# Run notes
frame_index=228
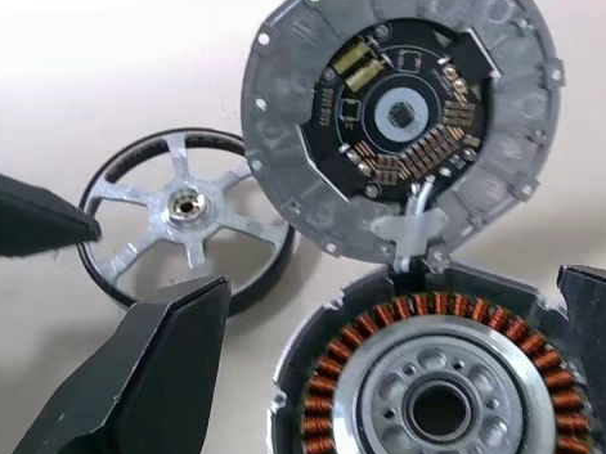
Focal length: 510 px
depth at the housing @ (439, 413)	138 mm
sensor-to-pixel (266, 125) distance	146 mm
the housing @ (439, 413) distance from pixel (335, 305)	45 mm
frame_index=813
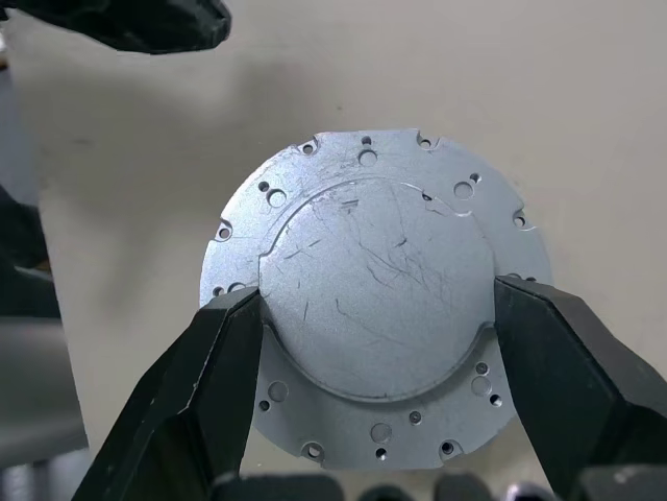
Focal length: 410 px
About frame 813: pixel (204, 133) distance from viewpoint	173 mm
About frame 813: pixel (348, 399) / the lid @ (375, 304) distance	23 mm
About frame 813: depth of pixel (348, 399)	94 mm
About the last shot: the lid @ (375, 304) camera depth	96 mm
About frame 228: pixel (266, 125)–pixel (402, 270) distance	62 mm
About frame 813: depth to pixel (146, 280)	159 mm
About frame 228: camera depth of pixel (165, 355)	73 mm
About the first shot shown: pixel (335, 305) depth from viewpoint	162 mm
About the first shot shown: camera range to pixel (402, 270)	161 mm
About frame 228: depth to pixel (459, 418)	136 mm
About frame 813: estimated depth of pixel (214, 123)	174 mm
